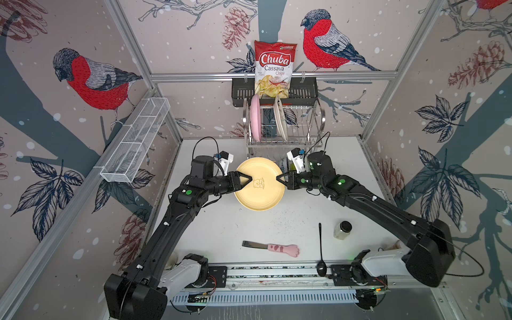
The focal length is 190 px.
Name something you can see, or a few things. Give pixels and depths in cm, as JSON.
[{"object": "pink plate", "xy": [255, 110], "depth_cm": 71.2}, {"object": "white floral plate", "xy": [279, 108], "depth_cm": 86.2}, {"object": "red cassava chips bag", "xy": [273, 63], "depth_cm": 84.1}, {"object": "white wire mesh shelf", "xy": [132, 142], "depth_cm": 78.8}, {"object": "small black lid jar", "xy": [341, 230], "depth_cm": 77.3}, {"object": "black spoon", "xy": [322, 270], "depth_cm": 76.2}]
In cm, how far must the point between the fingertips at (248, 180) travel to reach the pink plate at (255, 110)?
25.9
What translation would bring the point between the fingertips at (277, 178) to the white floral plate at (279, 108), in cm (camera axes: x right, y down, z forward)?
1.7, -30.0, 9.8
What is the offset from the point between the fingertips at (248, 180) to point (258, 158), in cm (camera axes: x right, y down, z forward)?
3.4, -8.3, 1.9
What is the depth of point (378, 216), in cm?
48.9
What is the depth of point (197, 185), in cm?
57.2
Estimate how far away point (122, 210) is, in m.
0.780
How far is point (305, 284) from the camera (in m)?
0.731
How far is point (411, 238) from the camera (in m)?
0.428
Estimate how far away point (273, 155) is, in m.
1.075
